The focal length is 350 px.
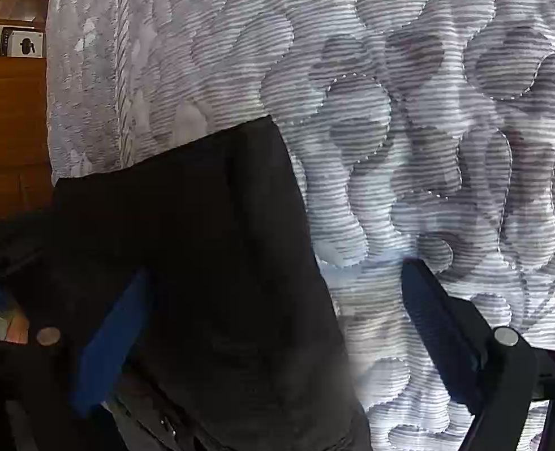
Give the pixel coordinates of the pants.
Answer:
[219,255]

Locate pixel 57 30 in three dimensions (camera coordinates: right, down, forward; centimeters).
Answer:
(-18.3, -15.1, 20.7)

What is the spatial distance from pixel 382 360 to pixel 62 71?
291 mm

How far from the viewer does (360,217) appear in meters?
0.152

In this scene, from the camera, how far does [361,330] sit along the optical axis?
0.547ft

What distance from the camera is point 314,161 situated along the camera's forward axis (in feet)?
0.502

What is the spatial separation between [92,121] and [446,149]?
8.19 inches

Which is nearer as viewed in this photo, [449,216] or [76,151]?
[449,216]

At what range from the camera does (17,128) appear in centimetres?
93.6

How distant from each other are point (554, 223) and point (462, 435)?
0.128 metres

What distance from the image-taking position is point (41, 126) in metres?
0.996

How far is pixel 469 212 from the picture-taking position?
0.129 m

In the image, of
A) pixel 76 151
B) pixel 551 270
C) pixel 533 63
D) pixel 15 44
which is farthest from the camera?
pixel 15 44

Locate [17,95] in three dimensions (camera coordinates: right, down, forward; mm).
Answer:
(-956, -431, 930)

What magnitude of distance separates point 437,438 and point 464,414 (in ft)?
0.084

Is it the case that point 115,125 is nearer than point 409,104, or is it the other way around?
point 409,104

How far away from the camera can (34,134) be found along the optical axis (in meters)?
0.982

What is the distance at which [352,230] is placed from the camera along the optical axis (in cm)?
15.6
